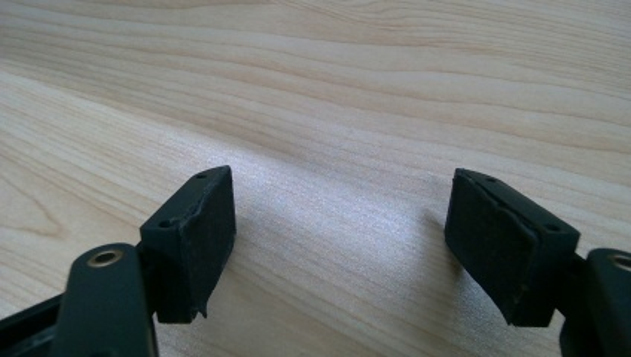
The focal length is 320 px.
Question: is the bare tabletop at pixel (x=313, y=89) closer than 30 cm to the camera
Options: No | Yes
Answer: Yes

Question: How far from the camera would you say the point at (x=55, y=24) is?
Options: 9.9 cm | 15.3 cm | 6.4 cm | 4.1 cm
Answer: 15.3 cm

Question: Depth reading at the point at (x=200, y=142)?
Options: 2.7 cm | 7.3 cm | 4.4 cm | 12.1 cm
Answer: 12.1 cm

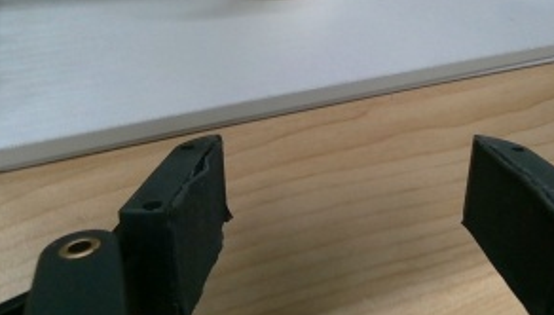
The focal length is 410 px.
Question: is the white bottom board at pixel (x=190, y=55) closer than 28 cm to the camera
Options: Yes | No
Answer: Yes

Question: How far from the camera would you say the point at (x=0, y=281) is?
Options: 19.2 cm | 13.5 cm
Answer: 13.5 cm

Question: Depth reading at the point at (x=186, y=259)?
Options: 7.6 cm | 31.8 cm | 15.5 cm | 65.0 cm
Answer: 7.6 cm

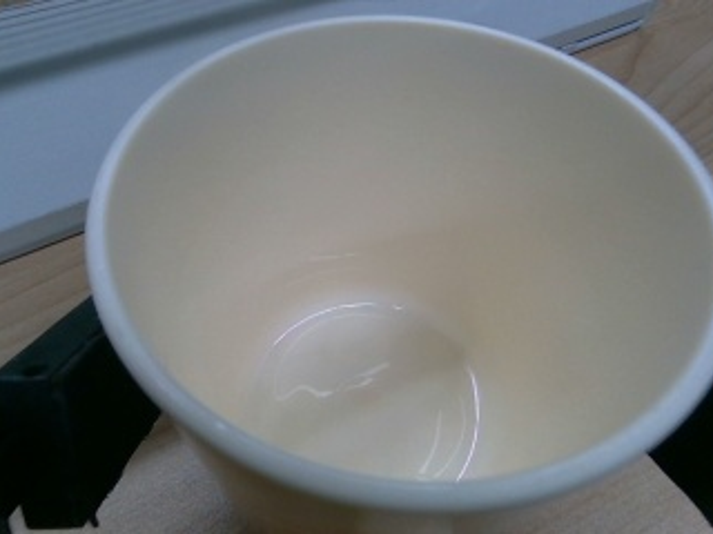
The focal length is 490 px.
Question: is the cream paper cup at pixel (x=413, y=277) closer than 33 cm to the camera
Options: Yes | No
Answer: Yes

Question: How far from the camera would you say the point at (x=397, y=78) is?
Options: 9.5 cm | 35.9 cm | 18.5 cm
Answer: 9.5 cm

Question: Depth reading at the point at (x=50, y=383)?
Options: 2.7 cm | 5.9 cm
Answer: 5.9 cm

